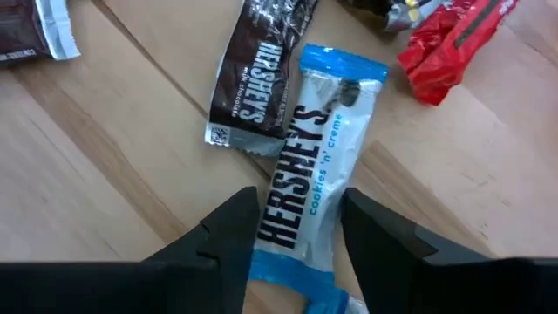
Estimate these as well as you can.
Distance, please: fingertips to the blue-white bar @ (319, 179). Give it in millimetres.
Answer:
About 16 mm
